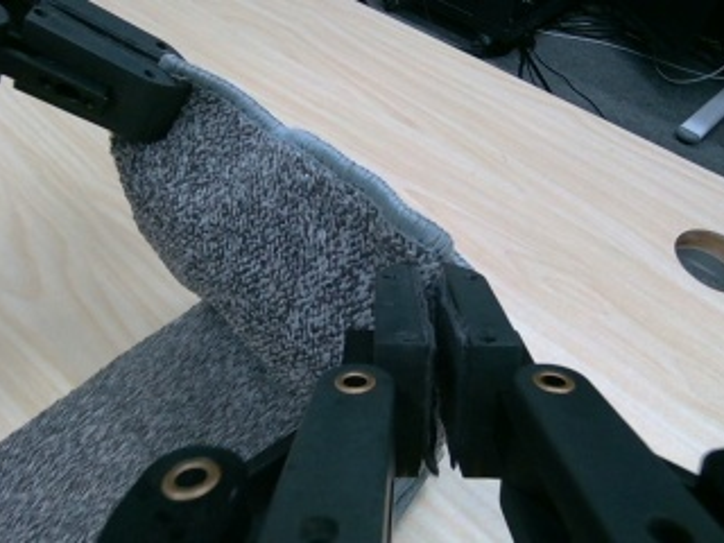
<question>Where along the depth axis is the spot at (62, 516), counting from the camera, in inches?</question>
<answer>I'd estimate 7.1 inches.</answer>
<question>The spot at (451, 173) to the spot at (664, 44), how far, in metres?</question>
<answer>roughly 2.036 metres</answer>
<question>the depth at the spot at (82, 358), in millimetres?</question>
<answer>231 millimetres from the camera.</answer>
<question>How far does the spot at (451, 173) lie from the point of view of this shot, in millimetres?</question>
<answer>Depth: 321 millimetres.</answer>
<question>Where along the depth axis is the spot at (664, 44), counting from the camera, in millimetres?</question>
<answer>Estimated at 1828 millimetres.</answer>
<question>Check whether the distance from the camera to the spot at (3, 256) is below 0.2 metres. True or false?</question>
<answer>False.</answer>
